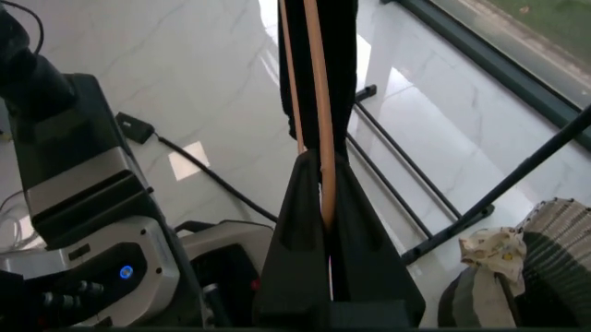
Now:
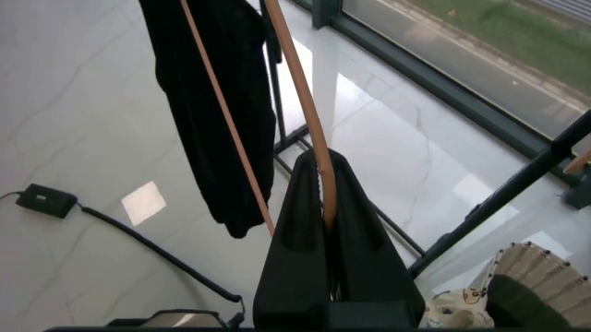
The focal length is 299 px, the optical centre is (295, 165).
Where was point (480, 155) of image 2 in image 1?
[533, 139]
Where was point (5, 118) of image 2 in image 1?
[99, 57]
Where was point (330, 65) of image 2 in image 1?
[390, 40]
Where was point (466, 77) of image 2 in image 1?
[532, 60]
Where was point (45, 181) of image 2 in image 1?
[130, 111]
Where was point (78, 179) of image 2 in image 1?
[157, 114]
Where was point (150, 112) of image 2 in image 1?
[220, 64]
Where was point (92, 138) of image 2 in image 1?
[170, 81]
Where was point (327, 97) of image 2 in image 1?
[383, 68]
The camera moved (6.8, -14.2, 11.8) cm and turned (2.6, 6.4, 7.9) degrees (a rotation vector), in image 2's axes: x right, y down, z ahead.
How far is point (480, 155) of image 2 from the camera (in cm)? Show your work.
Same point in image 1: (533, 139)
Lens distortion: small
With the camera's turn undone = (533, 139) rotated by (-2.6, -6.4, -7.9) degrees = (477, 126)
Shift in y = 126 − 155 = -29 px
Pixels from centre = 126 − 165 = -39 px
Depth = (focal length × move down − pixels from centre × move ahead) ÷ shift = (299 × (-14.2) − (-39) × 11.8) ÷ (-29) = (-4245.8 − (-460.2)) ÷ (-29) = -3785.6 ÷ (-29) = 130.5 cm
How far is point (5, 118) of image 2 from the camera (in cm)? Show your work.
Same point in image 1: (99, 57)
Lens distortion: too large to triangulate
Depth ≈ 145.9 cm
